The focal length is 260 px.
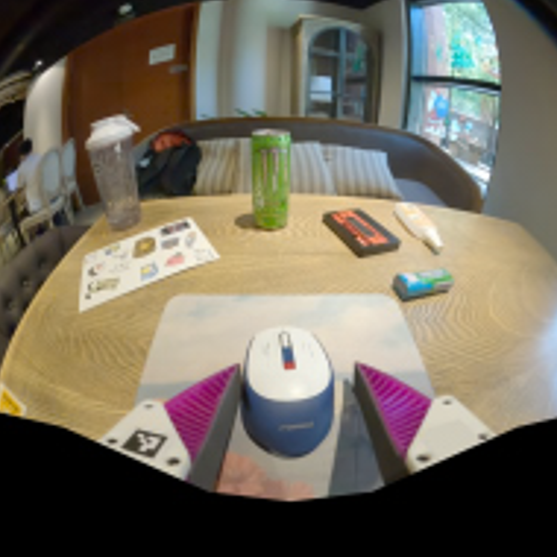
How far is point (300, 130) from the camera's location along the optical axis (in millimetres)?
1260

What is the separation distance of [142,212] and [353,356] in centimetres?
49.2

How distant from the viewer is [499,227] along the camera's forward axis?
47.8 centimetres

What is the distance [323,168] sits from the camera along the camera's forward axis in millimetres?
1114

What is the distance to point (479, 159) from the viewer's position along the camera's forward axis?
1164 millimetres

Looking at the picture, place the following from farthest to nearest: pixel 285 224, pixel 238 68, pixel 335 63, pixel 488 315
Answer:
pixel 238 68 → pixel 335 63 → pixel 285 224 → pixel 488 315

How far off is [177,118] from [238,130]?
1.694 meters

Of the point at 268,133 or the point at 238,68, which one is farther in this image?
the point at 238,68

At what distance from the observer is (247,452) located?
157mm

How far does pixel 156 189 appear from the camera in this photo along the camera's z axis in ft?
3.418

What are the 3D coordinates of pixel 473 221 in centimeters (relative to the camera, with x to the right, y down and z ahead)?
(48.0, -13.8, 48.5)

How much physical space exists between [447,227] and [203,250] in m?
0.473

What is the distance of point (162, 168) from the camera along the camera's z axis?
1.090 meters

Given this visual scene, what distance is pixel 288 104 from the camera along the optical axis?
7.498 ft

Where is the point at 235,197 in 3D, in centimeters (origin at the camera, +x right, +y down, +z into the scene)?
(-9.1, -16.9, 51.9)

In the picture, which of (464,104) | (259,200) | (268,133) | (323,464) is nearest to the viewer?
(323,464)

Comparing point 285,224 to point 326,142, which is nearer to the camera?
point 285,224

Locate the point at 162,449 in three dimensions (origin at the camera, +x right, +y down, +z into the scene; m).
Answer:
(-0.042, 0.061, 0.068)

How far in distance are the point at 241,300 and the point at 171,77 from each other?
3.072 m

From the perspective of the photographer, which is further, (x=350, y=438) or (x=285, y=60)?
(x=285, y=60)

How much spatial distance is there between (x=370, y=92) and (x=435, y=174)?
1638 mm

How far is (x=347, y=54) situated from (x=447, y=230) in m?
2.598

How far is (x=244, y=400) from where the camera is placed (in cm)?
16.6
